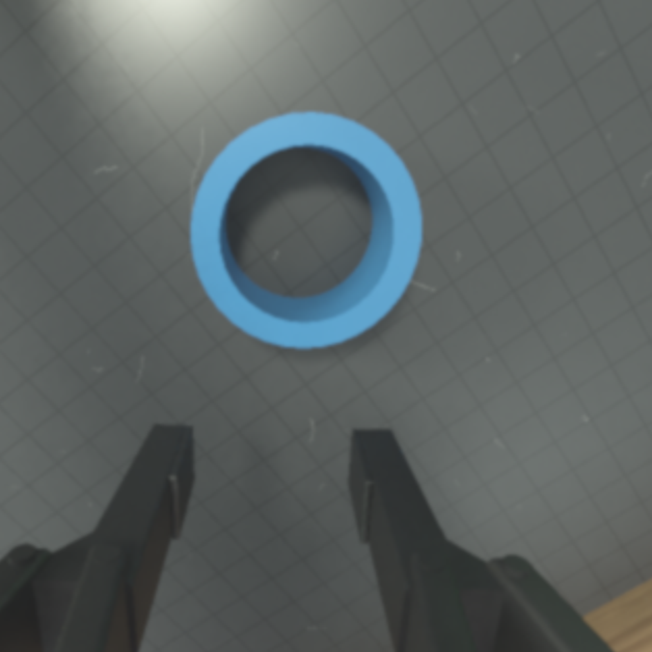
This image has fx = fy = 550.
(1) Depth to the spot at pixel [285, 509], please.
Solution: ~33.6 cm
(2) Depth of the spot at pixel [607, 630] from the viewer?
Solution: ~55.2 cm
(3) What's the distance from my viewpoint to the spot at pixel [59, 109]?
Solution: ~26.0 cm
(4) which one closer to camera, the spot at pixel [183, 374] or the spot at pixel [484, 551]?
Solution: the spot at pixel [183, 374]
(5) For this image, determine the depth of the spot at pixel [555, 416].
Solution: ~33.9 cm
